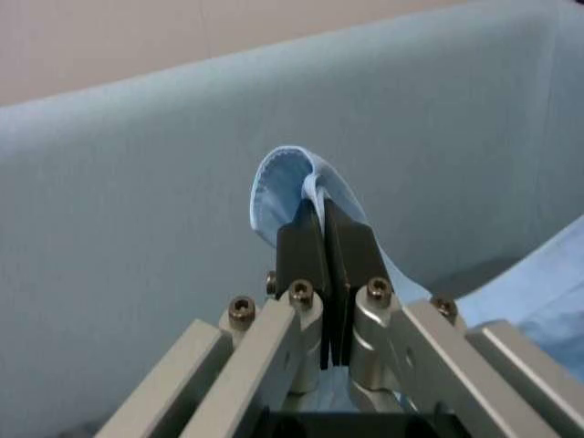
What distance is the pale blue backrest at column 137, row 229 from the camera at?
Roughly 42.9 cm
How far is the point at column 238, row 218 from me, looking through this camera?
Roughly 46.2 cm
the depth at the point at column 97, row 285?
Roughly 43.9 cm
Give me the depth of the point at column 581, row 115.
Roughly 49.6 cm
